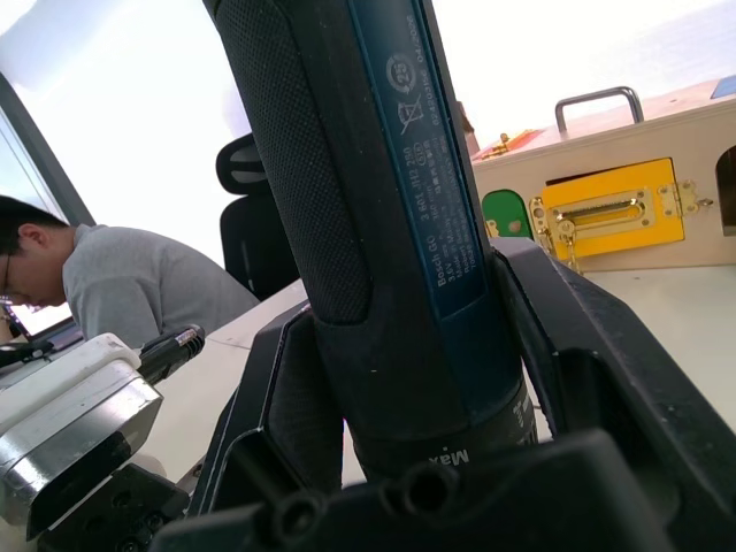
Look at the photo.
By my estimate, the spot at (473, 194) is 3 inches from the camera.
The depth at the spot at (376, 277) is 3 inches.
Ranking the spot at (132, 515) and the spot at (416, 353) by depth, the farther comes out as the spot at (132, 515).
The spot at (474, 214) lies at roughly 3 inches from the camera.
